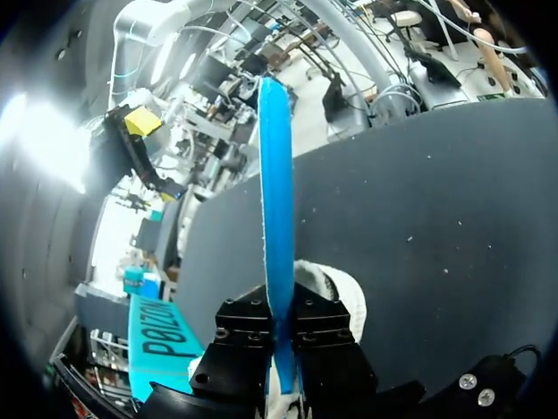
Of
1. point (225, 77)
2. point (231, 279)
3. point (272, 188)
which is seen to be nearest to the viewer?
point (272, 188)

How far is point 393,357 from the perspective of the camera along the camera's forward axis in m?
0.087

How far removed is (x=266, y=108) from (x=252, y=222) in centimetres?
24.7

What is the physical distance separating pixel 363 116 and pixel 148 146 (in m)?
0.917

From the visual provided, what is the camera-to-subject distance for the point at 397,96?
0.669 metres

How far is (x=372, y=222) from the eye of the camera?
15.1 centimetres

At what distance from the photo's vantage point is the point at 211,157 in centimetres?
315.9

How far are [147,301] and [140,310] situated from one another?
3.56 inches

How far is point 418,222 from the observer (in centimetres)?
11.8

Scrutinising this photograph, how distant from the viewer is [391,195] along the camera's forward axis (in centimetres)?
14.5

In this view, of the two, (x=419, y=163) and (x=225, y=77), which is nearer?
(x=419, y=163)

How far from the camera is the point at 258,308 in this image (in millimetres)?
77

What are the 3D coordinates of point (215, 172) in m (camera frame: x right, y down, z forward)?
(-1.094, -0.651, 3.121)

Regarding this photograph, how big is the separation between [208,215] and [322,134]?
4.281 feet

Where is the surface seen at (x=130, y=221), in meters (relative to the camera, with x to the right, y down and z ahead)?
(-4.172, 0.277, 4.072)

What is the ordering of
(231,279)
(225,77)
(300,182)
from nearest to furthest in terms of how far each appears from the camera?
(300,182) → (231,279) → (225,77)

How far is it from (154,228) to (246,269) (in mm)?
2063

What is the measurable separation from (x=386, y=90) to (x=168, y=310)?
3.792 ft

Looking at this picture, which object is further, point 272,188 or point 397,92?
point 397,92

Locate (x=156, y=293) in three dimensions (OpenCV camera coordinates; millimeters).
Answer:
(-899, 595, 1069)

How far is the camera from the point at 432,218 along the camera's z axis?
11.0 centimetres

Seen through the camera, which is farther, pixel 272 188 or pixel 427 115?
pixel 427 115

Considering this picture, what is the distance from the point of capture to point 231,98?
1900 mm
